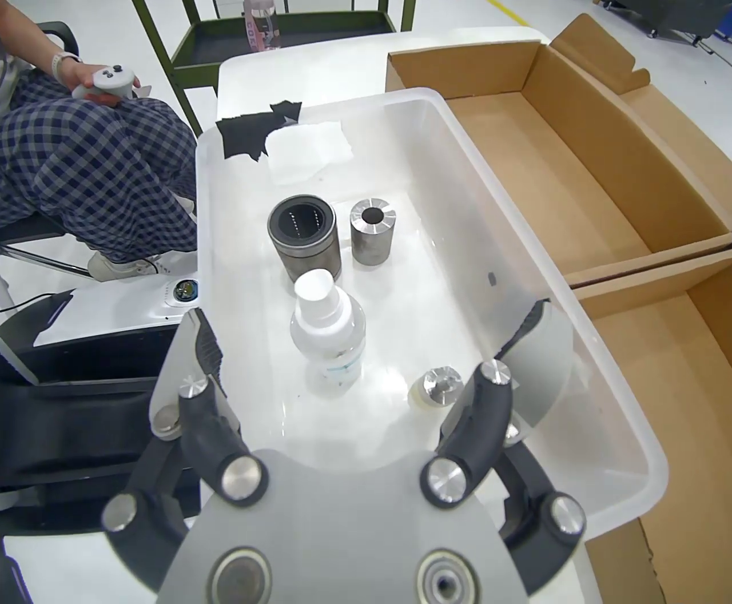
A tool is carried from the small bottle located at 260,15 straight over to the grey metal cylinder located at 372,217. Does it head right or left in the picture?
right
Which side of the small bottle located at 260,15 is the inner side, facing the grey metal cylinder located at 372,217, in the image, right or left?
right
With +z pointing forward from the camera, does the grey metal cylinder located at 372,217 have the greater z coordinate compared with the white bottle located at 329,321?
yes
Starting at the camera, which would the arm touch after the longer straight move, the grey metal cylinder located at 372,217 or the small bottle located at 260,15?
the small bottle
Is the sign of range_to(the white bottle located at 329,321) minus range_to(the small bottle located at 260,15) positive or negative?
negative
